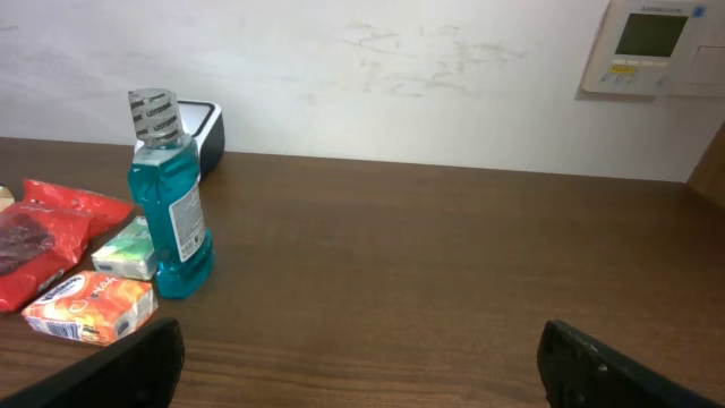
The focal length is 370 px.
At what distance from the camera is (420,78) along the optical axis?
0.570m

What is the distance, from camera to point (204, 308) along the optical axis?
1.053ft

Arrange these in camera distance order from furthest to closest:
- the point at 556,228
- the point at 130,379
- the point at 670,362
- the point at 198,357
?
the point at 556,228 > the point at 670,362 > the point at 198,357 > the point at 130,379

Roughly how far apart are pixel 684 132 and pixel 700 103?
0.047 m

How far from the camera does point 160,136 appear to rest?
0.890 ft

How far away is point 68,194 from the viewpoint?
0.393 metres

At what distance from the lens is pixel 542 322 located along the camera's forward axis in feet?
1.092

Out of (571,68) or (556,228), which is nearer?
(556,228)

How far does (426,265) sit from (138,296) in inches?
10.53

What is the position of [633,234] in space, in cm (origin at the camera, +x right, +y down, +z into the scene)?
(36.2, 4.1, 48.0)

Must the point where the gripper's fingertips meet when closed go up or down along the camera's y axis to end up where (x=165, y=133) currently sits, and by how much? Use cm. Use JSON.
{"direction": "up", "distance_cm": 8.7}

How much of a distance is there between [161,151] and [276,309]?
16.2 cm

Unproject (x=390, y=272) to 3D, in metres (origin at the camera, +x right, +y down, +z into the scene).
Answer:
(0.032, 0.072, 0.379)

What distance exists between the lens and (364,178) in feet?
1.883

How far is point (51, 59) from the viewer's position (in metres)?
0.567

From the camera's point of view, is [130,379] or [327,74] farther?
[327,74]

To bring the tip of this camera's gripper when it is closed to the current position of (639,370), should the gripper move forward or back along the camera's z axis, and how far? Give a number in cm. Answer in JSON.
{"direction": "back", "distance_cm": 2.8}

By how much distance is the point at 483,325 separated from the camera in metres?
0.324

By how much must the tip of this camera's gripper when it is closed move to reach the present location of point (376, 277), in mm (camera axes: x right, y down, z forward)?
(18, 41, 278)

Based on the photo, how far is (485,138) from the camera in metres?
0.616

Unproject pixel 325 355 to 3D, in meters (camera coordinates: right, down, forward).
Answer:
(-0.026, 0.120, 0.287)

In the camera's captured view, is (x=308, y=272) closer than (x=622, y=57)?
Yes

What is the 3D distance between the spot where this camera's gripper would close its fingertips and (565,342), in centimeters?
4.9

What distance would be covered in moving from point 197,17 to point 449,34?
370mm

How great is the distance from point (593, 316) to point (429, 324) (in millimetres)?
160

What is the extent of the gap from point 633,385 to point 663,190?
71.3 centimetres

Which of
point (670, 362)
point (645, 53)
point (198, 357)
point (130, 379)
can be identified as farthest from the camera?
point (645, 53)
